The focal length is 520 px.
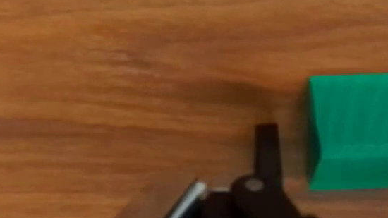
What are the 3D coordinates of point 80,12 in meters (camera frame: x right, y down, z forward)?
(-0.036, -0.031, 0.175)

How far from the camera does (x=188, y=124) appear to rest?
0.588 feet

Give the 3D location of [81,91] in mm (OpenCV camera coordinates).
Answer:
(-37, -6, 182)

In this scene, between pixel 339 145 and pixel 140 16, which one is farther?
pixel 140 16

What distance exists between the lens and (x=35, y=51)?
18.0cm

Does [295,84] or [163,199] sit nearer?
[163,199]

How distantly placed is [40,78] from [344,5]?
104 millimetres

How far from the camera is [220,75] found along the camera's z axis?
17.4 cm

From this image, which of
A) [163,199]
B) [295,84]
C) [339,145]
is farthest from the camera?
[295,84]

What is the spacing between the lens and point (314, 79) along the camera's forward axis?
0.538 feet

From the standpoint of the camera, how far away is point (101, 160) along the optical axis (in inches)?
7.35

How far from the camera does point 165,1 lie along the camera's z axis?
0.561 feet

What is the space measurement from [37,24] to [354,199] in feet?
0.40

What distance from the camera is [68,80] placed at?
0.18 meters

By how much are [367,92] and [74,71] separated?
0.10 m

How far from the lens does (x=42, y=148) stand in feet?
0.62

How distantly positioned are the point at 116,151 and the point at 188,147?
0.03m
